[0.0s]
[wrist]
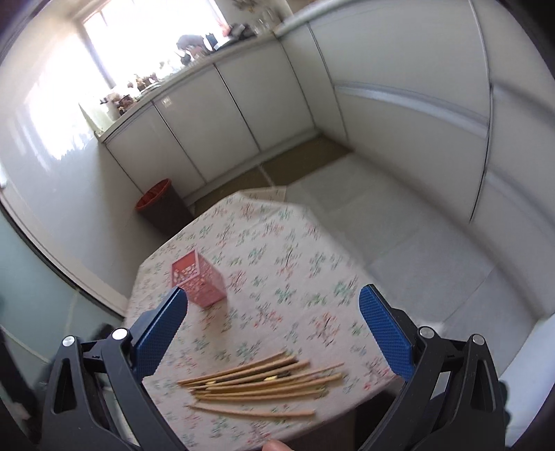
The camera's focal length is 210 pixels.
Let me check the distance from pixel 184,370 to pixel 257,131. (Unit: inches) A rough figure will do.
49 inches
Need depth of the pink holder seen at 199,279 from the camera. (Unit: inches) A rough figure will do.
15 inches
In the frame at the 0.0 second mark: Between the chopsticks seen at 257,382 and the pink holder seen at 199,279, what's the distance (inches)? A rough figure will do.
8 inches
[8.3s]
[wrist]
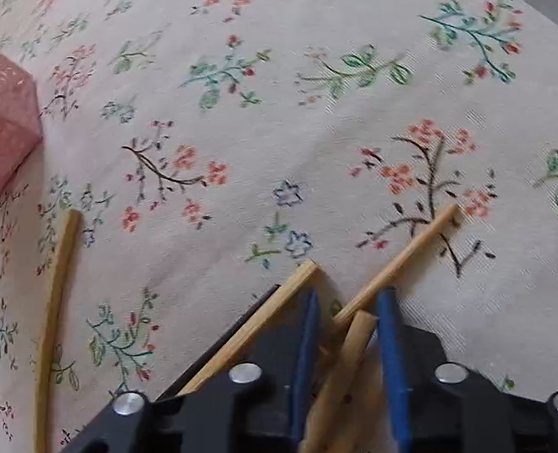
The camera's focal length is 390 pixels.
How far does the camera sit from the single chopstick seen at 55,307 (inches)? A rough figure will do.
7 inches
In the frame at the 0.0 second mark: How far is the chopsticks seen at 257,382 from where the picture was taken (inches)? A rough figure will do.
11 inches
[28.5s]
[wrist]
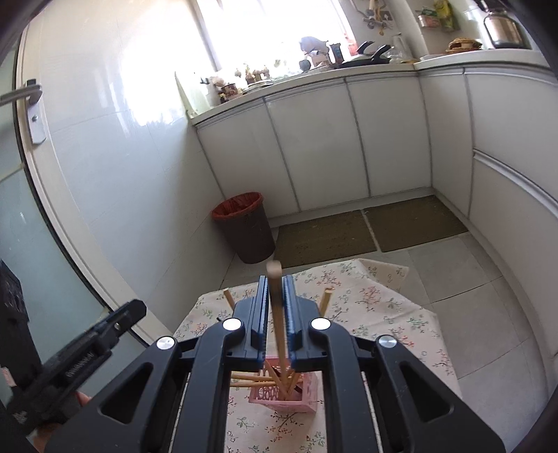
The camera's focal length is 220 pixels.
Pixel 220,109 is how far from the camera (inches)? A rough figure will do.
36 inches
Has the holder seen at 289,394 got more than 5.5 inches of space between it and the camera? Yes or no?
Yes
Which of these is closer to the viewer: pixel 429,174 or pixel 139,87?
Pixel 139,87
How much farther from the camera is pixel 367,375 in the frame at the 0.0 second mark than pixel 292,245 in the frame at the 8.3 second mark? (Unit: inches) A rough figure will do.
4 inches
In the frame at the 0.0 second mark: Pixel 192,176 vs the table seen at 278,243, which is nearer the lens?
The table seen at 278,243
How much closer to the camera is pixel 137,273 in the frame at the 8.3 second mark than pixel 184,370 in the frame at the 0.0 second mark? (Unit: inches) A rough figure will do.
7 inches
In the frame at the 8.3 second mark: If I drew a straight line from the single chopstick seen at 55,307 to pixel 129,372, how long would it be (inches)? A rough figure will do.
2 inches
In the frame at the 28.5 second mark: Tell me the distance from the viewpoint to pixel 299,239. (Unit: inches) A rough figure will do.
45 inches
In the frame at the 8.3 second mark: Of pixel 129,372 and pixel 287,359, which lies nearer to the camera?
Pixel 287,359
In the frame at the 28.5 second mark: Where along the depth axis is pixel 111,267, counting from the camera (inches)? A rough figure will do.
15 inches
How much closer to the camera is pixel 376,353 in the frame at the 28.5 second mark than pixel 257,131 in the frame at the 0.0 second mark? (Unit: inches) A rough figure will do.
45 inches
